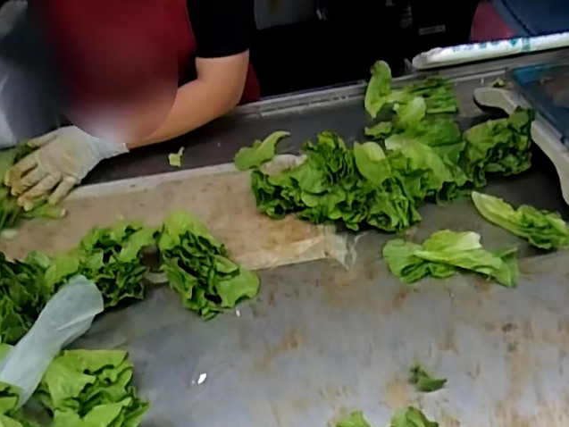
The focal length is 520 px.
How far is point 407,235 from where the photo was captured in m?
0.715

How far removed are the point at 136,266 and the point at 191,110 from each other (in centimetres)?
33.1

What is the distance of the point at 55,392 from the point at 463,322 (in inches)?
17.94

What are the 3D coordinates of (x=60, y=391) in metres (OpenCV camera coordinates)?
(-0.233, 0.185, 0.537)

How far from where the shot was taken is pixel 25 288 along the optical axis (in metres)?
0.605

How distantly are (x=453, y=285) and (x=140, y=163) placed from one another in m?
0.569

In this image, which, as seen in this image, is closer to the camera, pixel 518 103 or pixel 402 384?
pixel 402 384

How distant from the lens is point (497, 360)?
1.850 ft

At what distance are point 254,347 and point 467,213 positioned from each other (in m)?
0.363

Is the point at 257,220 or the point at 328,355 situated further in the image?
the point at 257,220

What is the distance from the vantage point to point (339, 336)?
609 millimetres

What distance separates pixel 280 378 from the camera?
57.6 cm

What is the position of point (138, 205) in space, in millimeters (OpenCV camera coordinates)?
(-238, -14, 842)

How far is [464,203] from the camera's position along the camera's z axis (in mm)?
756

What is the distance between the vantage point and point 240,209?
2.624 ft

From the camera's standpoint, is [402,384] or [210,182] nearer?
[402,384]

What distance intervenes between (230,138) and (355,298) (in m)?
0.436

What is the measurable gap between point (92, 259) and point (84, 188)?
0.264m

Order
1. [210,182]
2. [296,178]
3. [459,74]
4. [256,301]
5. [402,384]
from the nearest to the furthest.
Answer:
[402,384], [256,301], [296,178], [210,182], [459,74]

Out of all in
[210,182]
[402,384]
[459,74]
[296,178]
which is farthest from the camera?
[459,74]

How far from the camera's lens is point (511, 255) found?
64.9 centimetres

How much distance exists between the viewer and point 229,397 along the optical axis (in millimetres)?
563

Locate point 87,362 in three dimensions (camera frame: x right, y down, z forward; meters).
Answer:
(-0.213, 0.161, 0.561)
